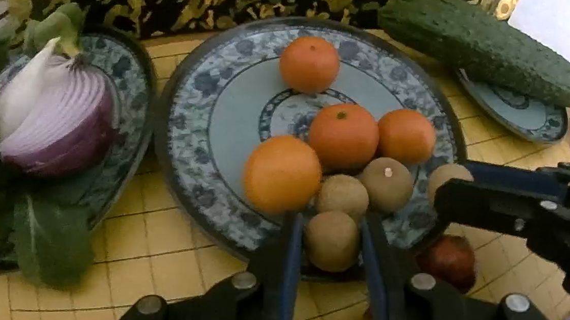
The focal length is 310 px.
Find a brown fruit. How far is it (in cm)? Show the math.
Position in the image: (388, 181)
Opposite edges: (378, 158), (399, 208)
Span in the image = sqrt((399 - 378)**2 + (208 - 158)**2) = 54 px
Actual span ~ 2.6 cm
Depth = focal length * actual span / span in the image = 310 * 2.6 / 54 = 14.9 cm
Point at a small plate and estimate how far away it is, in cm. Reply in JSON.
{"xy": [536, 121], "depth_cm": 24.2}
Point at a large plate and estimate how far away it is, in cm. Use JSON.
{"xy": [227, 98], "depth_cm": 17.5}
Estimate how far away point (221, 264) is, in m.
0.129
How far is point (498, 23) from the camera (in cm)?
22.9
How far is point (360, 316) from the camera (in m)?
0.129
